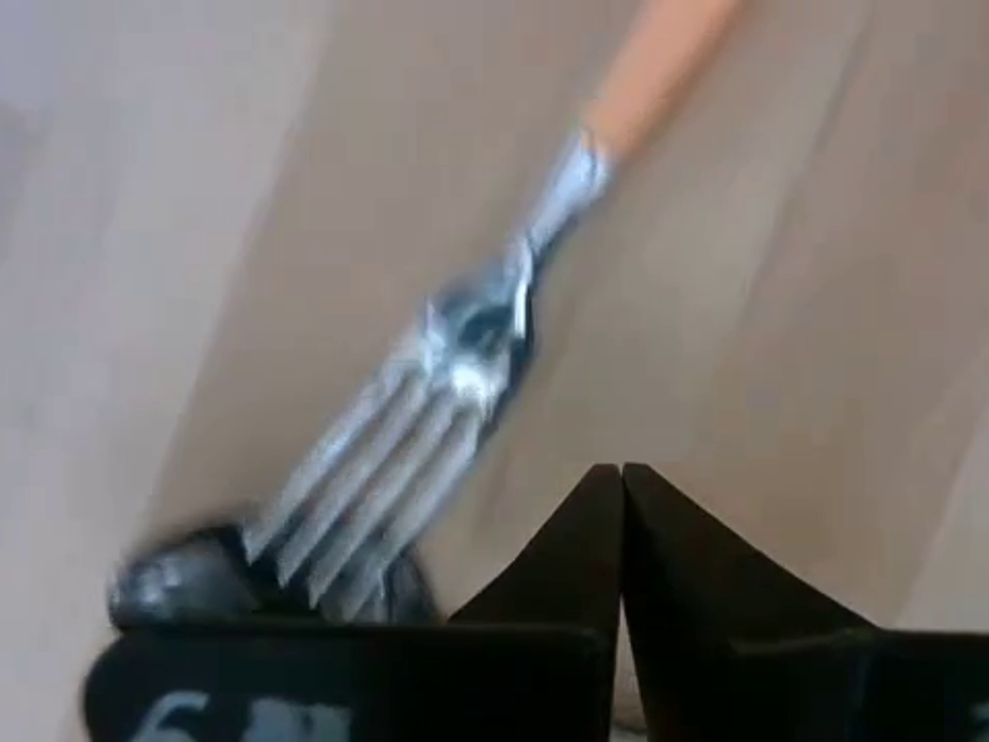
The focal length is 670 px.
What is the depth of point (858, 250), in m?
0.127
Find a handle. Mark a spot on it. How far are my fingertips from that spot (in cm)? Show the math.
Where the fingertips would meet: pixel (615, 494), depth: about 11.0 cm
Handle: pixel (674, 38), depth: about 12.8 cm
Ahead = object depth - fingertip depth = 12.8 - 11.0 = 1.8 cm
Right of the fingertips: about 1.3 cm
Down from the fingertips: about -8.5 cm
Straight-line distance = sqrt(ahead^2 + right^2 + down^2) = sqrt(1.8^2 + 1.3^2 + (-8.5)^2) = 8.8 cm
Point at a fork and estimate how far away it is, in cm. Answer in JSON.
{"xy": [363, 497], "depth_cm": 13.2}
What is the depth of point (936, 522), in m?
0.127
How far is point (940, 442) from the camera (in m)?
0.126
